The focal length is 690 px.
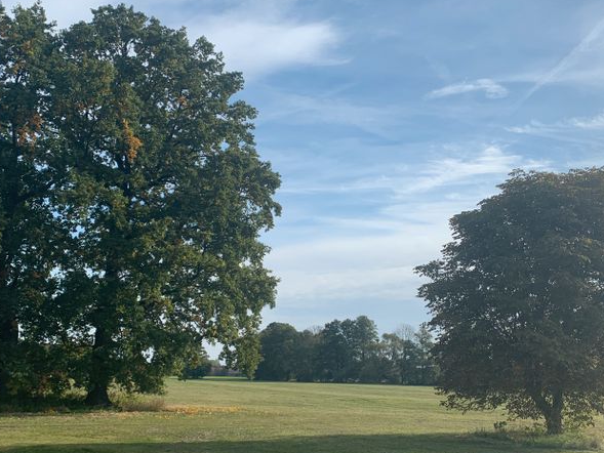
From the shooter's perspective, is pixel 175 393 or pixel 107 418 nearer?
pixel 107 418

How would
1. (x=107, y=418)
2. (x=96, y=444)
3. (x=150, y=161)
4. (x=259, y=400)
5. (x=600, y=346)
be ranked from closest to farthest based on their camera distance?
(x=96, y=444) < (x=600, y=346) < (x=107, y=418) < (x=150, y=161) < (x=259, y=400)

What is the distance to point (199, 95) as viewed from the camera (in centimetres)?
3597

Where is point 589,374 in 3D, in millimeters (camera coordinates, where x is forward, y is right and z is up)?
(21616, 9395, -4838)

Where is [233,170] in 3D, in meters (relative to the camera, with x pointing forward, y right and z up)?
(35.88, -3.49, 2.82)

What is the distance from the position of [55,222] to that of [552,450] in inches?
906

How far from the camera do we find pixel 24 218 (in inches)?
1228

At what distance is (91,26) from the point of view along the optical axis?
3506 cm

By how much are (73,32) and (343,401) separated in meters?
32.3

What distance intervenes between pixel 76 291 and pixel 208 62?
45.4 feet

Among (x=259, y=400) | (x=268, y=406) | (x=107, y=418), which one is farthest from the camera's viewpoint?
(x=259, y=400)

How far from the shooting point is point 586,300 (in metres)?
21.7

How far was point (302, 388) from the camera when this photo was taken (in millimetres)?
78057

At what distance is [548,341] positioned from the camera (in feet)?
68.8

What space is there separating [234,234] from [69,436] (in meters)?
16.0

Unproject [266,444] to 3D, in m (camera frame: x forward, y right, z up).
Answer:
(19.69, -1.05, -6.36)

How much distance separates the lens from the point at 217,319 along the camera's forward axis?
34.4m

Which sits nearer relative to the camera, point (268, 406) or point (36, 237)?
point (36, 237)

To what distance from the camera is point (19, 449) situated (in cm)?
1686

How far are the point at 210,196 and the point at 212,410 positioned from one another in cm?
1099

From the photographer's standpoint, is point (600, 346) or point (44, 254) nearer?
point (600, 346)

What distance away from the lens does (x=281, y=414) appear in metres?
34.3

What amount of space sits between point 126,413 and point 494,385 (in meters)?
17.7
